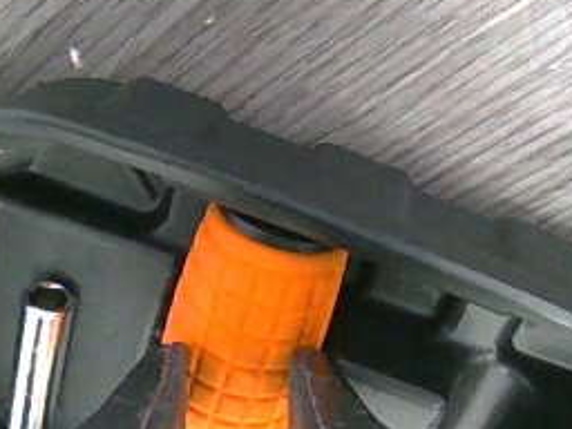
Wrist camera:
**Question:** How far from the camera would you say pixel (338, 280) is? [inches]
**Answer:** 5.7 inches.

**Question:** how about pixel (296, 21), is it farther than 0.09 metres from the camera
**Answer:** Yes.

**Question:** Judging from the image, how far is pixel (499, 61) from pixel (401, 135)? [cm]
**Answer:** 2.0 centimetres.

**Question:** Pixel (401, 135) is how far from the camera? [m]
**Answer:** 0.150 metres.

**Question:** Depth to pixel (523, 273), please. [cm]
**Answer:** 12.7 centimetres.

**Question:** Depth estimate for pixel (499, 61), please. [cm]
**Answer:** 14.0 centimetres.

